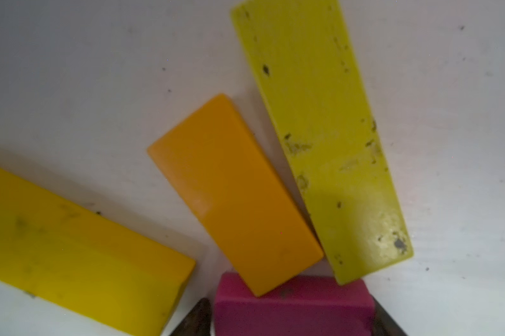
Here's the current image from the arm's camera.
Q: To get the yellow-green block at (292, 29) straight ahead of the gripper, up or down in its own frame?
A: It's up in the gripper's frame.
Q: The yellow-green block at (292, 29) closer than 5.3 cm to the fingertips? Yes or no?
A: no
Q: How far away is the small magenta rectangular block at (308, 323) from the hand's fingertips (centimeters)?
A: Something like 1.8 cm.
